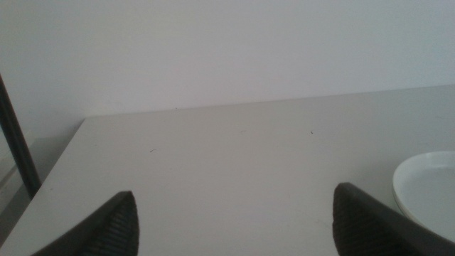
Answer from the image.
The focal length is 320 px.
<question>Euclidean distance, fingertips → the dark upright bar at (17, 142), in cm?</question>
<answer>Approximately 38.3 centimetres</answer>
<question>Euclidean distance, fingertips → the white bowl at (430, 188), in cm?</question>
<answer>Approximately 34.1 centimetres</answer>
